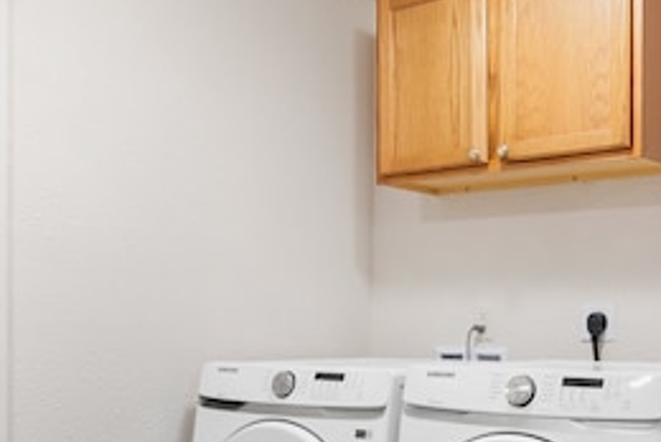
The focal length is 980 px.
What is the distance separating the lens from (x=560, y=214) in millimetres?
2886

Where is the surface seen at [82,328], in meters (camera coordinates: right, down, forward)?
(-0.60, 0.27, 2.53)

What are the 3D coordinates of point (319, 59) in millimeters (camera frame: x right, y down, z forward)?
(-25, -502, 3226)

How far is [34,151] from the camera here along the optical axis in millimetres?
2489

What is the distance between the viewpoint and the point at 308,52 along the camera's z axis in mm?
3198

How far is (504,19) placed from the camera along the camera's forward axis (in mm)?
2686

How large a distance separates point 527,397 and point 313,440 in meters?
0.60

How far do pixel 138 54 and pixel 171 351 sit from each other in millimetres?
779

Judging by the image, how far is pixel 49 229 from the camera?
8.18 feet

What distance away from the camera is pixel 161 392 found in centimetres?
268

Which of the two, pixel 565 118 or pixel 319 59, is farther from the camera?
pixel 319 59

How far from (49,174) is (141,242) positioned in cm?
29

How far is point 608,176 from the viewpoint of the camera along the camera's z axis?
2.74 meters

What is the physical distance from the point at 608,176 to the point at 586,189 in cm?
11

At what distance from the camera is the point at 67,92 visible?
2.57m

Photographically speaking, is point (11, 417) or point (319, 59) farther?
point (319, 59)

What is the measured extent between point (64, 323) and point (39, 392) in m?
0.18

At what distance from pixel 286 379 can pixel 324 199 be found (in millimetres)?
911

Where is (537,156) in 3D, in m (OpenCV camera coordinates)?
(0.55, -0.17, 2.57)

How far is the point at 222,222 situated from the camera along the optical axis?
9.45ft
